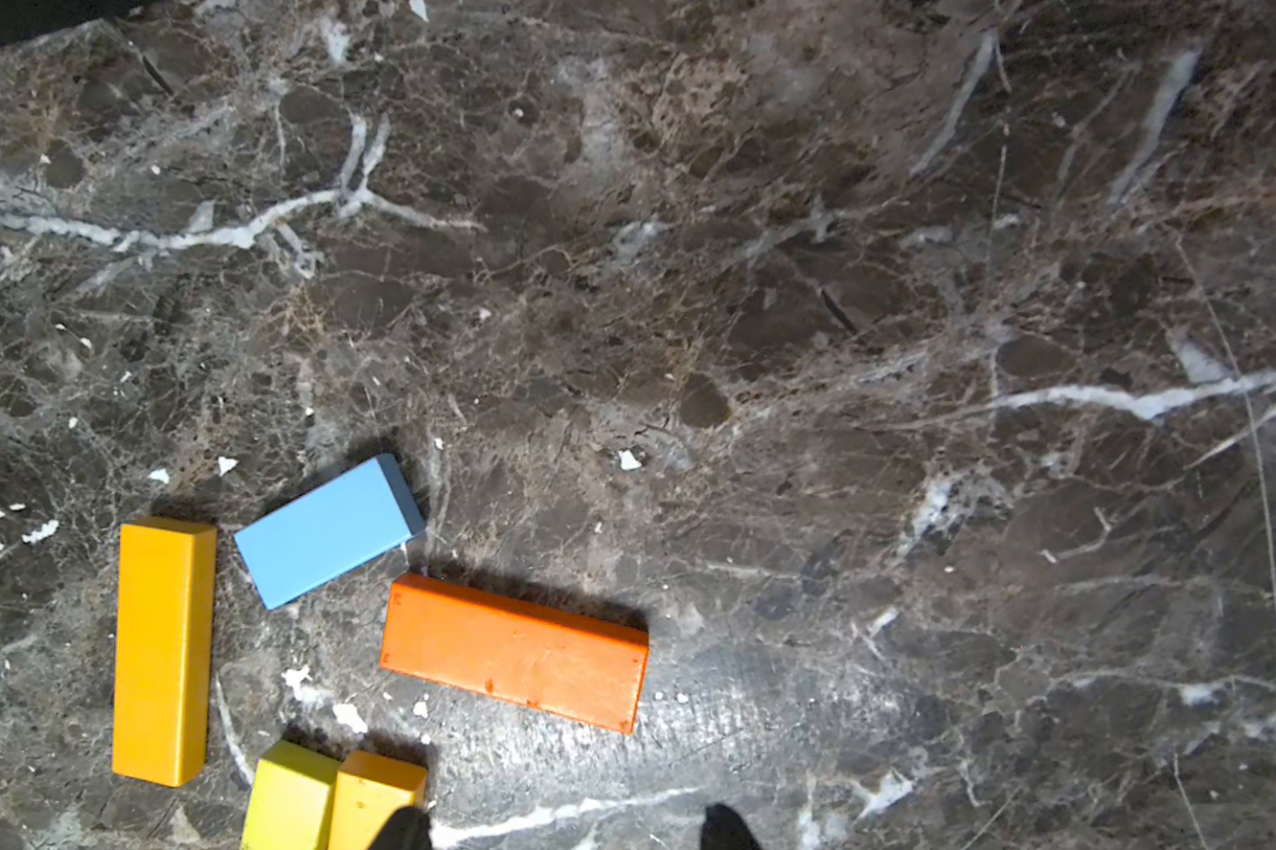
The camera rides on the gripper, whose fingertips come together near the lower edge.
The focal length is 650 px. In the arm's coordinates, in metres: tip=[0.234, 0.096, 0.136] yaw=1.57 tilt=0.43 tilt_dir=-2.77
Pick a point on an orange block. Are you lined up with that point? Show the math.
Orange block: at (512, 651)
Going straight down, the gripper lands at: (620, 595)
Gap right in the image ≈ -0.034 m
Gap up in the image ≈ -0.016 m
Image right, in the arm's axes = (cos(yaw), sin(yaw)) = (cos(1.57), sin(1.57)) = (0.001, 1.000)
Image up, in the arm's axes = (-sin(yaw), cos(yaw)) = (-1.000, 0.001)
Move = gap right × image right + gap up × image up = -0.034 × (0.001, 1.000) + (-0.016) × (-1.000, 0.001) = (0.016, -0.034) m
Goal = tip + move = (0.234, 0.096) + (0.016, -0.034) = (0.250, 0.062) m
Distance to move = √(0.016² + (-0.034)²) = 0.038 m
Lined up (within 0.02 m)? 0.038 ≥ 0.02, so no
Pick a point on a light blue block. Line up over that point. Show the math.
Light blue block: at (329, 530)
Going straight down, the gripper lands at: (620, 595)
Gap right in the image ≈ -0.097 m
Gap up in the image ≈ 0.020 m
Image right, in the arm's axes = (cos(yaw), sin(yaw)) = (cos(1.57), sin(1.57)) = (0.001, 1.000)
Image up, in the arm's axes = (-sin(yaw), cos(yaw)) = (-1.000, 0.001)
Move = gap right × image right + gap up × image up = -0.097 × (0.001, 1.000) + 0.020 × (-1.000, 0.001) = (-0.020, -0.097) m
Goal = tip + move = (0.234, 0.096) + (-0.020, -0.097) = (0.214, -0.001) m
Distance to move = √((-0.020)² + (-0.097)²) = 0.099 m
Already lined up (within 0.02 m)? 0.099 ≥ 0.02, so no
